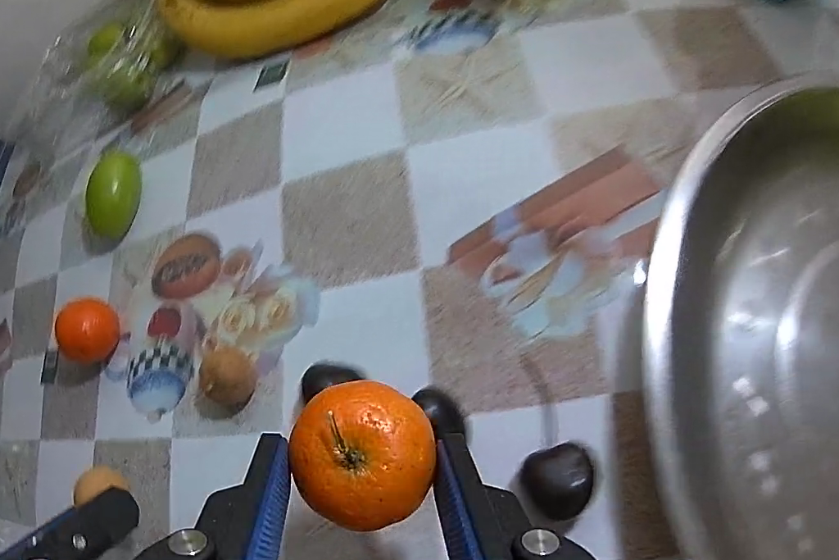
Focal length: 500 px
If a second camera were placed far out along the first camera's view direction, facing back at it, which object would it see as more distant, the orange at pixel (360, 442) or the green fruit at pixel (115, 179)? the orange
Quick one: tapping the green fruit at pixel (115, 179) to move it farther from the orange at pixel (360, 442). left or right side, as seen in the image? right
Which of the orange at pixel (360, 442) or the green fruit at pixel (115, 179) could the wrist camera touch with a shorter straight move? the orange
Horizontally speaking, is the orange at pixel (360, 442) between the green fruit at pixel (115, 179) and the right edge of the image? yes
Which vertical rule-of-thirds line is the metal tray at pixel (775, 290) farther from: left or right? left
